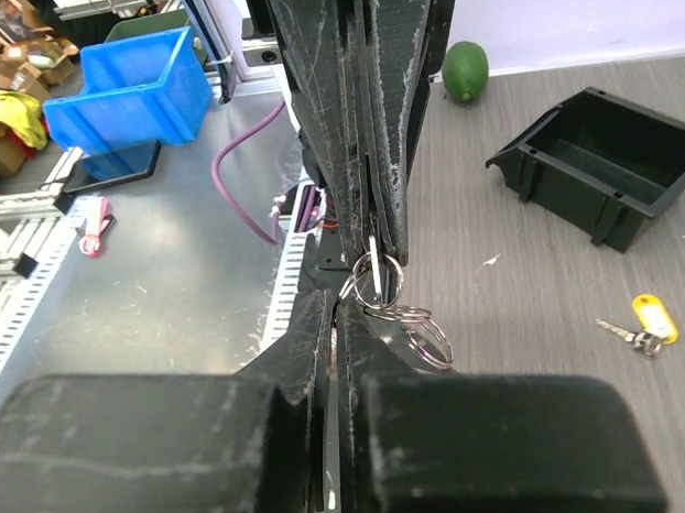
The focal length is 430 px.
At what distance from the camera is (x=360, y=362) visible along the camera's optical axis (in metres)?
0.087

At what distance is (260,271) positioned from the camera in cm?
51.7

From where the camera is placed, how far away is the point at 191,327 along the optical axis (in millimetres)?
494

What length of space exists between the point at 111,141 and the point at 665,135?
0.748 m

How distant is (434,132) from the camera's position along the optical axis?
0.585m

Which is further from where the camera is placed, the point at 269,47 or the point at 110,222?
the point at 110,222

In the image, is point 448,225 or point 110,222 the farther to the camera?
point 110,222

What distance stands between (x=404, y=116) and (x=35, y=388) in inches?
4.21

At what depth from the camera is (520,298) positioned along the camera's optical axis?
0.429 m

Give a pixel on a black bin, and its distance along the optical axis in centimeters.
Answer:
(605, 165), 49.1 centimeters

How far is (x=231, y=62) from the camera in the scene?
0.721 m

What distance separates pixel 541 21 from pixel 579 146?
24.0 centimetres

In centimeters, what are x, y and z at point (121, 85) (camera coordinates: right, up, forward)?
(-38.6, 29.9, 74.4)

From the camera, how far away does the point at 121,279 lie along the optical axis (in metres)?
0.559

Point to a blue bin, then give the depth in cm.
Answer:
(131, 94), 60.2 cm

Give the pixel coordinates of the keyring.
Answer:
(398, 312)

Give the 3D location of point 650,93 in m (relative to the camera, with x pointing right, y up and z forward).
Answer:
(0.389, 0.206, 0.537)

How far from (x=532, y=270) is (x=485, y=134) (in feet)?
0.687

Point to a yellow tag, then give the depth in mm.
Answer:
(647, 320), 388 mm

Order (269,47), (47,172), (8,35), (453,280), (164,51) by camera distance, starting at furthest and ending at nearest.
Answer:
(8,35)
(47,172)
(164,51)
(453,280)
(269,47)

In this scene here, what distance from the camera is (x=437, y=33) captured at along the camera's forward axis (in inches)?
5.92
